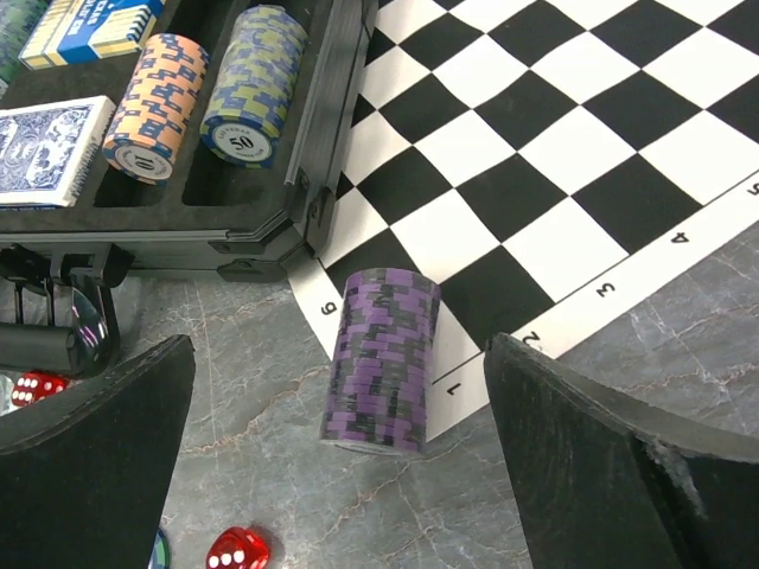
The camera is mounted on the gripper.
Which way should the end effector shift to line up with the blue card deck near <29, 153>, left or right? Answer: left
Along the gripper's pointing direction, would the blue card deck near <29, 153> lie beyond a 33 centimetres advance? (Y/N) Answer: N.
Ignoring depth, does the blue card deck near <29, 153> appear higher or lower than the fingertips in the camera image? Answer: Higher.
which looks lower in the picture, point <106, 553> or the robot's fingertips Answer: Point <106, 553>.
